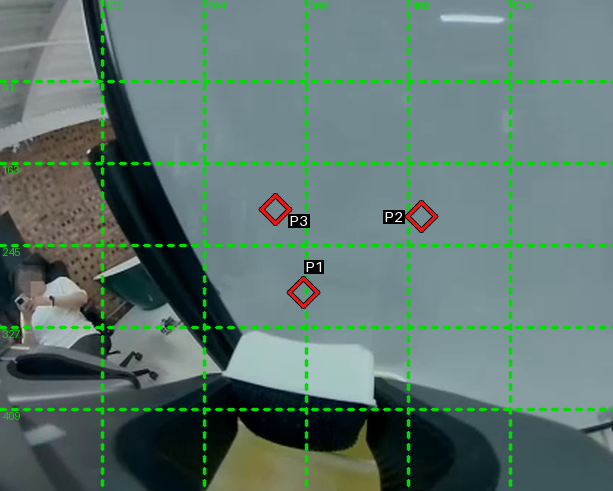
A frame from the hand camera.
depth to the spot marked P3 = 102 millimeters
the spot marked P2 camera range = 83 millimeters
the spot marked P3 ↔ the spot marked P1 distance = 49 millimeters
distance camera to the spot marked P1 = 121 millimeters
